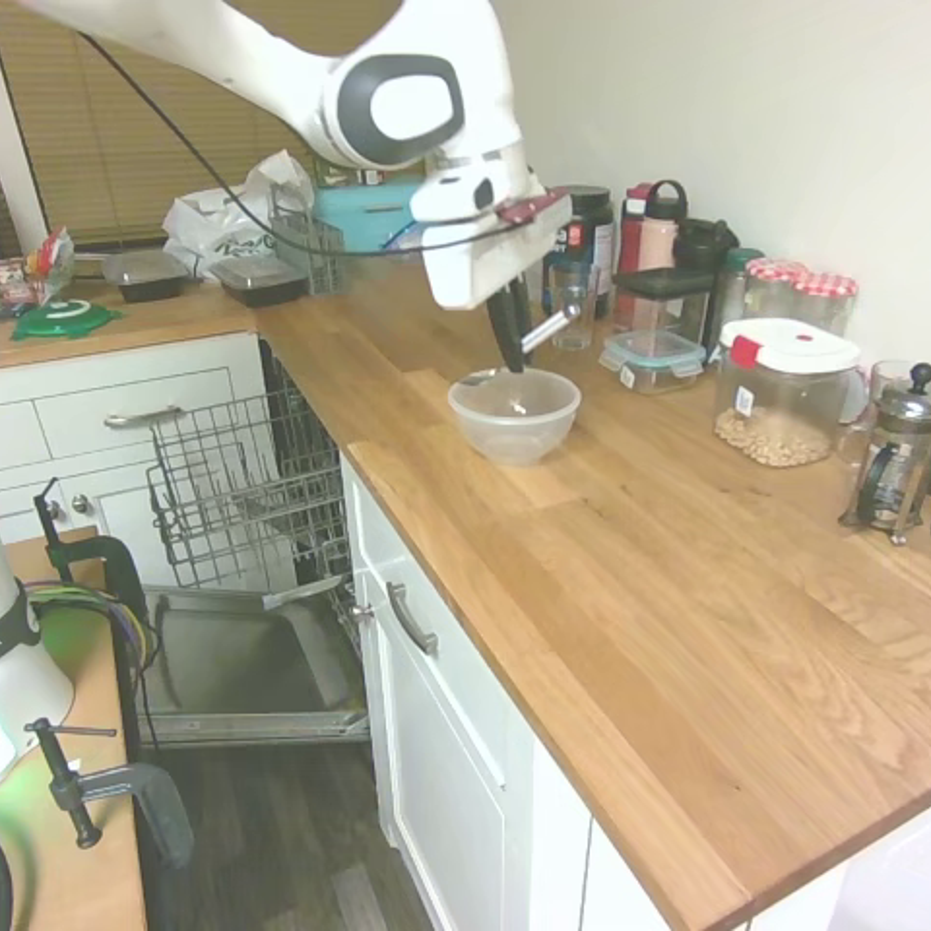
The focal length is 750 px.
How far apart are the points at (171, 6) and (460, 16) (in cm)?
22.8
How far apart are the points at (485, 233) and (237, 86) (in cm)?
25.6
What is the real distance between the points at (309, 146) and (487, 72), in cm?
19.8
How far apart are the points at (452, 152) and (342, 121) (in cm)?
10.7
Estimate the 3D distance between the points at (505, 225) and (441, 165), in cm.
8.5
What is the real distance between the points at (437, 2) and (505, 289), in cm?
25.6
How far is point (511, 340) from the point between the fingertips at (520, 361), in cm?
3.5
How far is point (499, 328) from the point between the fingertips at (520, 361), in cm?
4.9
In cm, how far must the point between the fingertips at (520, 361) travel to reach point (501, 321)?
5.8
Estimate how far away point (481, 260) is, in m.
0.714
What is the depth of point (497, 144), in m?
0.686
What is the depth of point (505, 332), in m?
0.796
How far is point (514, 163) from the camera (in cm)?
70.2
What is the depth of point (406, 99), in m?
0.626
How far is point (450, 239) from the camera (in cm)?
68.0
